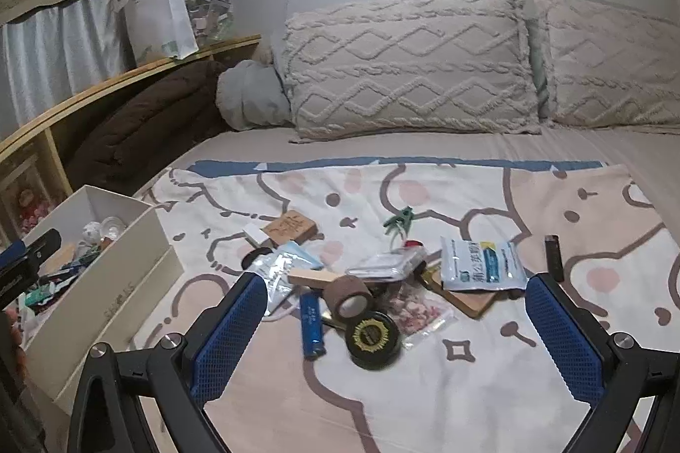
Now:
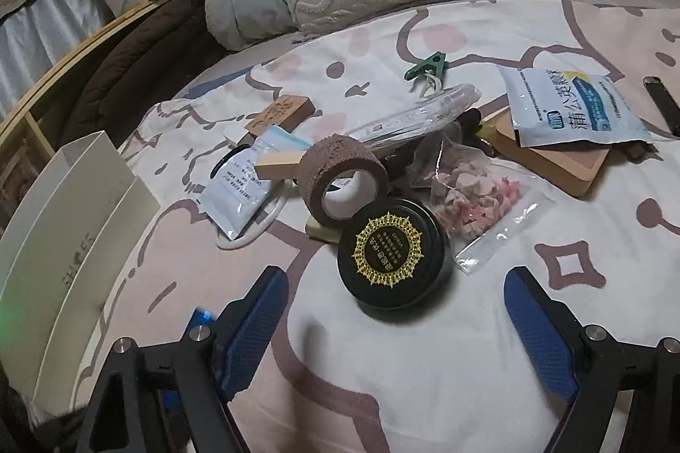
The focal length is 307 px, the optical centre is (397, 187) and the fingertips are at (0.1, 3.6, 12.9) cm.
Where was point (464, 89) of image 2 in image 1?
[419, 252]
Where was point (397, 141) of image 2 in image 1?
[378, 282]
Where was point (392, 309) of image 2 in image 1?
[370, 363]
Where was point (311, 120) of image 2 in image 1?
[316, 242]
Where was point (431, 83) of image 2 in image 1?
[400, 231]
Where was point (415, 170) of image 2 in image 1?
[386, 296]
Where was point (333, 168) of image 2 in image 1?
[348, 295]
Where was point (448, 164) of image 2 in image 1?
[403, 294]
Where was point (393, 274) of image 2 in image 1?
[373, 346]
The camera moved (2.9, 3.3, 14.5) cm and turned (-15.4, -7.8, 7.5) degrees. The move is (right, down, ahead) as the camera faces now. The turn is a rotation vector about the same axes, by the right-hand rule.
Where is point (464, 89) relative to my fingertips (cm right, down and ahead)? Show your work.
In image 1: (419, 252)
Lens distortion: too large to triangulate
Depth by eye ≈ 16.3 cm
Right of the camera ≈ 3.8 cm
Down from the camera ≈ -5.5 cm
From the fingertips = (right, down, depth) - fingertips = (3.8, -5.5, 16.3) - (0.1, 3.6, 12.9) = (3.7, -9.1, 3.4) cm
Would the fingertips close on that exact spot? no
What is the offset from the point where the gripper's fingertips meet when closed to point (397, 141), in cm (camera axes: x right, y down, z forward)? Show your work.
In image 1: (378, 282)
Lens distortion: too large to triangulate
Depth by eye ≈ 14.7 cm
Right of the camera = (x - centre x) × depth / focal length = (397 - 397) × 14.7 / 307 = 0.0 cm
Down from the camera = (y - centre y) × depth / focal length = (141 - 187) × 14.7 / 307 = -2.2 cm
From the fingertips = (right, down, depth) - fingertips = (0.0, -2.2, 14.7) - (0.1, 3.6, 12.9) = (-0.1, -5.8, 1.8) cm
Would the fingertips close on that exact spot? no
